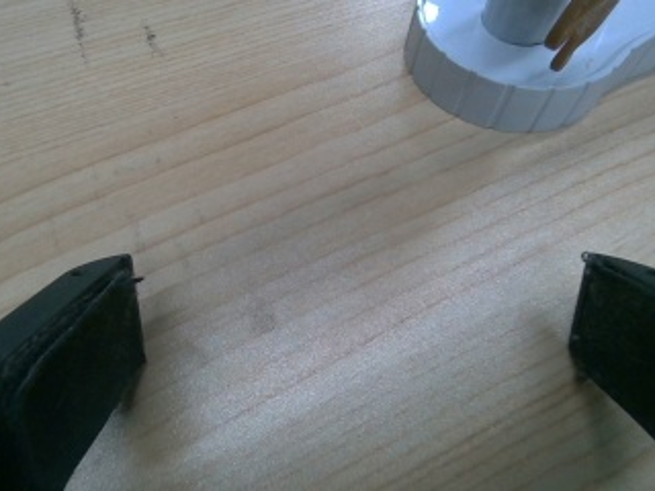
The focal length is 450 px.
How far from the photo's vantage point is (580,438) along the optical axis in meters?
0.089

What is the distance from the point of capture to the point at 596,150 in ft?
0.399

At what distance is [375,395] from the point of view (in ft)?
0.299

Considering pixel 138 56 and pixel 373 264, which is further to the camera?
pixel 138 56

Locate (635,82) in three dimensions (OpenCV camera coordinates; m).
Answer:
(0.090, -0.048, 0.133)

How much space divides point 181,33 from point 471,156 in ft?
0.319

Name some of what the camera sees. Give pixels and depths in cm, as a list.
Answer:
- white stand (529,76): 11.4 cm

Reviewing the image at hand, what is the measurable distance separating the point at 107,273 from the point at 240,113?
68 mm

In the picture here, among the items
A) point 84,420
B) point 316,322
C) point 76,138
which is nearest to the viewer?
point 84,420

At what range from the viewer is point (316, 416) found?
89 mm

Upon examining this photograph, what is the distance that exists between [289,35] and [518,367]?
114mm

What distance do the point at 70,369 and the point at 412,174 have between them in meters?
0.088

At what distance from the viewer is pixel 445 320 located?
3.89 inches

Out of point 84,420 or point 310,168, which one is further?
point 310,168

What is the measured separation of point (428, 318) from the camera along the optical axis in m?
0.099

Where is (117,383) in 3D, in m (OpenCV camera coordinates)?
(-0.036, 0.023, 0.073)

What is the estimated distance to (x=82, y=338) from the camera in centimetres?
6.3

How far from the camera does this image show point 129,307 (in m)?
0.077
